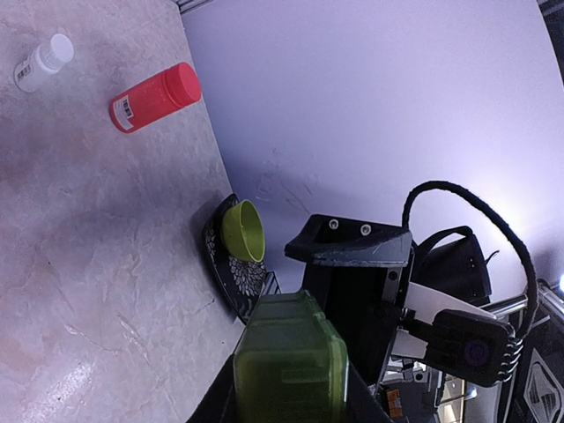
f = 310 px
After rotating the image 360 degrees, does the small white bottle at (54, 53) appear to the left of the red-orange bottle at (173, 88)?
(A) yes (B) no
(A) yes
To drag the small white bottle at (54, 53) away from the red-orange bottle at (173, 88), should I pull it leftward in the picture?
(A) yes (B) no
(A) yes
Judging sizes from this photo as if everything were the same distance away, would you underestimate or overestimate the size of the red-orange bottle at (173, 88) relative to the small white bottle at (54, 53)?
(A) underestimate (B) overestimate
(A) underestimate
